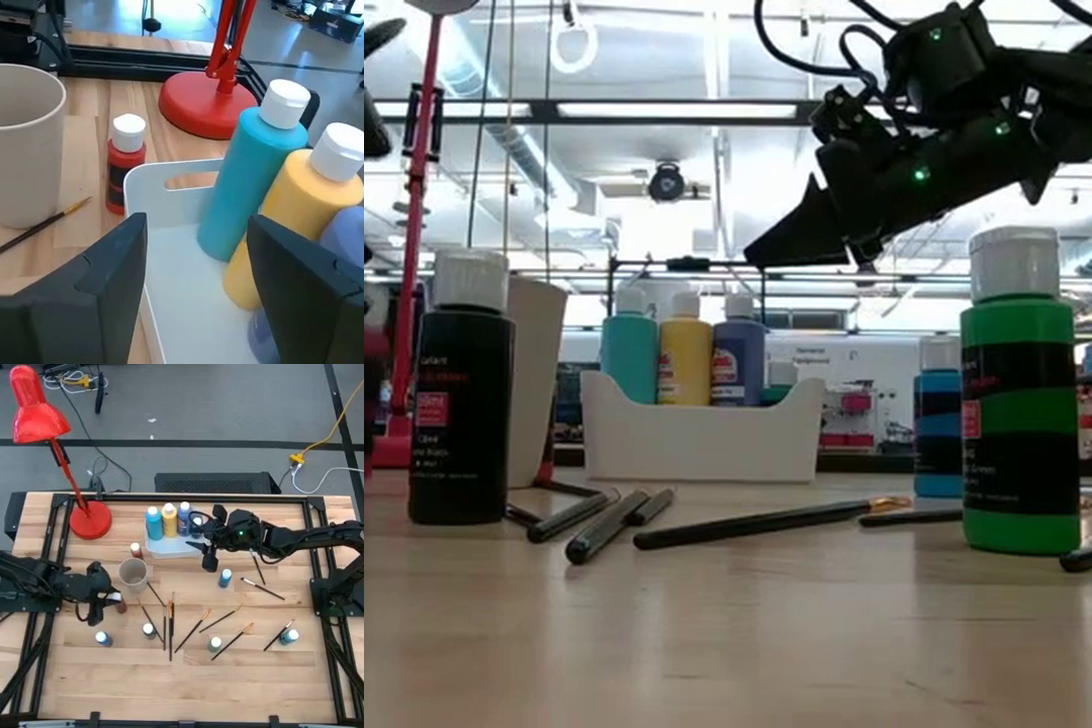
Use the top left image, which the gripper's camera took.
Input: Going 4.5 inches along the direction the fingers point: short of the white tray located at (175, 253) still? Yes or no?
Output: yes
